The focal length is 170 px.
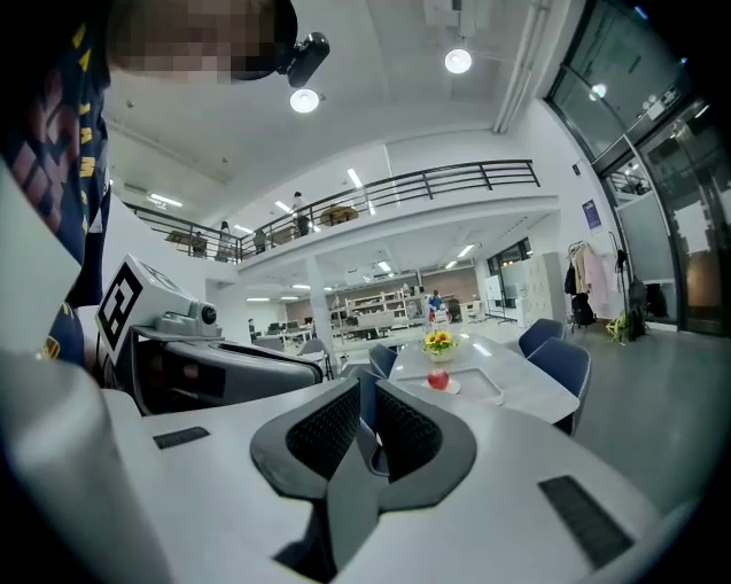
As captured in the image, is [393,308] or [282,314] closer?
[393,308]

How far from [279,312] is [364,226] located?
14.286ft

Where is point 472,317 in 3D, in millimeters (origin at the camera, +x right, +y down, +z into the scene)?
(3922, 914, 5760)

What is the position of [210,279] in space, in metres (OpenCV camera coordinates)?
(-3.686, -0.323, 3.352)

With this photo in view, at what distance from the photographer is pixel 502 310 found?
4.817 meters

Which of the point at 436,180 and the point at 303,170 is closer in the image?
the point at 436,180

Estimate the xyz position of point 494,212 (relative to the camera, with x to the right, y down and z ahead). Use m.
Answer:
(2.394, -1.499, 2.660)

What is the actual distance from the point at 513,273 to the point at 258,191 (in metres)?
7.353

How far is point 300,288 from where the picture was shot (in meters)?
5.485

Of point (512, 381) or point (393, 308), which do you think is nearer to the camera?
point (512, 381)

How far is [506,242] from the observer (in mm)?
4260

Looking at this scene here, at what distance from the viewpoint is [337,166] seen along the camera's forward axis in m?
3.676

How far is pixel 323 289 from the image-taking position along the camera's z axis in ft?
11.600

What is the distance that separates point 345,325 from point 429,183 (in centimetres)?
342.1

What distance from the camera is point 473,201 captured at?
2697mm

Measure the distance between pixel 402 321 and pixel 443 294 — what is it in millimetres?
3884

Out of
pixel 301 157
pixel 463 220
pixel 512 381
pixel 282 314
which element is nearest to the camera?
pixel 512 381

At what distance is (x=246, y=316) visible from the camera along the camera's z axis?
4757 millimetres

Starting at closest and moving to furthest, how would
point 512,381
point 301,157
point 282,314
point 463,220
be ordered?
point 512,381
point 463,220
point 301,157
point 282,314

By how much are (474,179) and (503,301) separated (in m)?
3.854

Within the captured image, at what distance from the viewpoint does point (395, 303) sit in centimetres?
335.2

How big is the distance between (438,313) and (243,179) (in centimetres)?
659.6

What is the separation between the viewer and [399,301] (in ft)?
10.374
